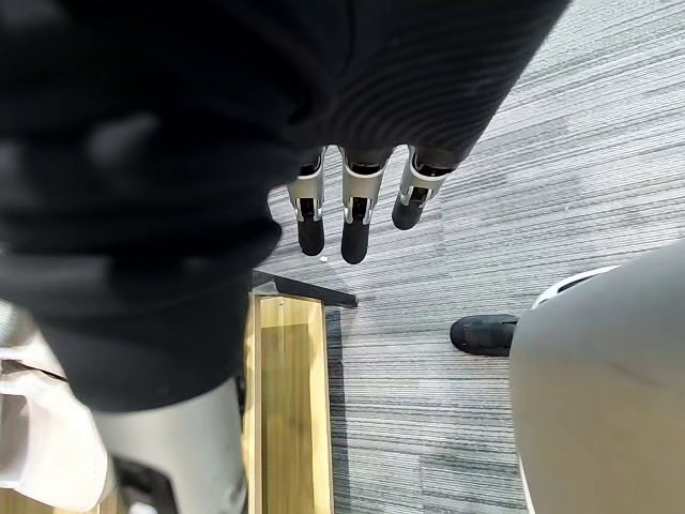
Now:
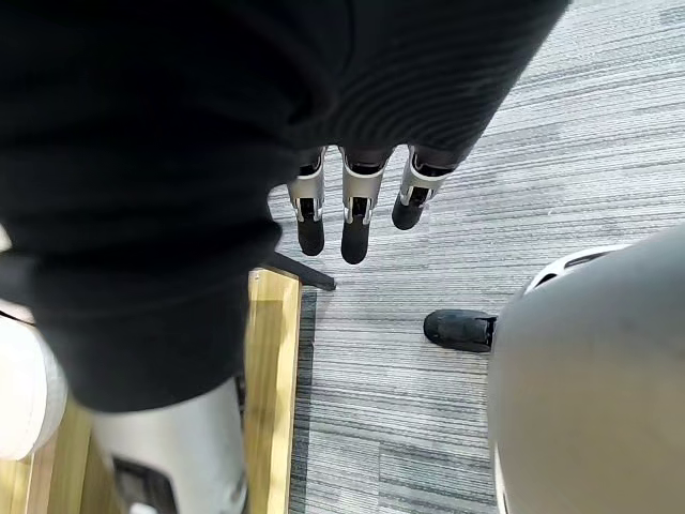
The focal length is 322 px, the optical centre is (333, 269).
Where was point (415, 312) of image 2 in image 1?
[440, 321]
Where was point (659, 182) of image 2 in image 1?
[679, 164]
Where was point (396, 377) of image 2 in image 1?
[428, 388]
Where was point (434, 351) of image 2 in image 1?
[463, 359]
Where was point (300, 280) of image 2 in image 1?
[322, 302]
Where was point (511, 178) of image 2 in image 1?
[522, 177]
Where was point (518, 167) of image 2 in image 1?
[528, 166]
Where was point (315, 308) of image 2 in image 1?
[340, 327]
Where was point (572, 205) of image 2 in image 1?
[589, 197]
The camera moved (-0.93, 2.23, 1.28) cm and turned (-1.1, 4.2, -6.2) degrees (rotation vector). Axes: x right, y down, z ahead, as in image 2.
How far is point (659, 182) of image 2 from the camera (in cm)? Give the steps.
Same point in image 1: (679, 164)
Lens distortion: too large to triangulate
Depth by eye ≈ 45.4 cm
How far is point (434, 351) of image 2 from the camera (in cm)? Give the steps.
Same point in image 1: (463, 359)
Lens distortion: small
Corrected for the turn = (463, 359) rotated by (1.1, -4.2, 6.2) degrees = (426, 362)
Shift in y = 362 − 351 = 11 px
Pixels from centre = 362 − 269 = 93 px
Depth = (focal length × move down − pixels from centre × move ahead) ÷ shift = (322 × 2.23 − 93 × 1.28) ÷ 11 = (718.06 − 119.04) ÷ 11 = 599.02 ÷ 11 = 54.5 cm
